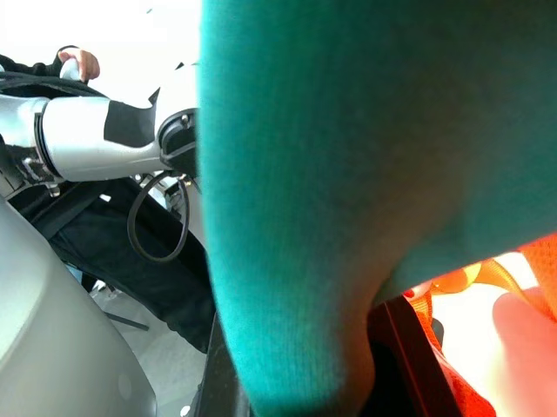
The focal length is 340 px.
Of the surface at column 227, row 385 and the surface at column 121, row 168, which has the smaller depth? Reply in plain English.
the surface at column 227, row 385
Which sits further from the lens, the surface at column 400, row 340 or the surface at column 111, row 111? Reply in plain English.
The surface at column 111, row 111 is farther.
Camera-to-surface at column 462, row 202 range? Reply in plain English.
About 6.1 cm from the camera.
